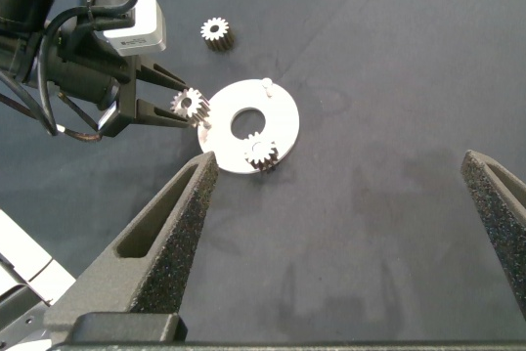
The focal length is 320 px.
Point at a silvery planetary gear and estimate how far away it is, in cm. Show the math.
Pixel: (190, 105)
Opposite edges: (175, 96), (207, 112)
Size in the image = √((207 − 175)² + (112 − 96)²) = 36 px
True size ≈ 4.2 cm
Depth = focal length × true size / size in the image = 320 × 4.2 / 36 = 37.3 cm
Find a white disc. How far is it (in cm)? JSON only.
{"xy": [241, 97], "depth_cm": 43.6}
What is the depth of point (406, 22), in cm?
46.1
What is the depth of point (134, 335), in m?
0.06
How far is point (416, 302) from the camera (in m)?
0.34
